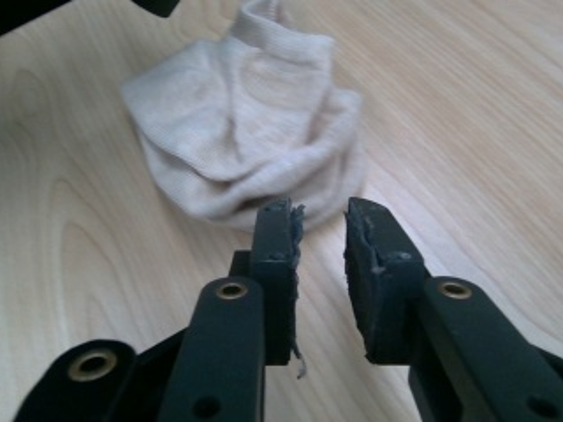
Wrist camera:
(1) Could you figure out which of pixel (4, 326) and pixel (518, 231) is farther away?
Solution: Pixel (4, 326) is further.
(2) Depth reading at pixel (530, 229), in mm?
Solution: Its depth is about 130 millimetres.
(3) Please report the distance between the lens and pixel (312, 167). (Unit: mm)
Solution: Pixel (312, 167) sits about 133 millimetres away.
(4) Depth reading at pixel (183, 115), in mm?
Solution: 140 millimetres.
(5) How far is pixel (331, 187) located from pixel (4, 326), in mm?
Solution: Just about 140 millimetres.
